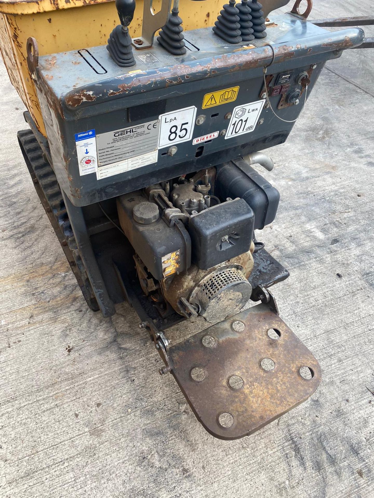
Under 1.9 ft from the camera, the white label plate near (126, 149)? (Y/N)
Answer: N.
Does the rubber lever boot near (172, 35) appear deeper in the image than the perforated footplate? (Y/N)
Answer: N.
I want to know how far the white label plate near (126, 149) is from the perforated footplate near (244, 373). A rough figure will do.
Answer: 2 ft.
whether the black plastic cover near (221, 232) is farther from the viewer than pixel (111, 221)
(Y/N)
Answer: N.
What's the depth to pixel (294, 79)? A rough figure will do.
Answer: 4 ft.
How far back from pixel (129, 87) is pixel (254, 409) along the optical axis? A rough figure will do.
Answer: 1 ft.
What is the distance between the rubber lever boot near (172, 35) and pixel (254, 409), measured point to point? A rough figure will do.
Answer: 3 ft.
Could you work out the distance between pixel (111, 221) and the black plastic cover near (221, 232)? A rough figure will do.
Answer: 1 ft.
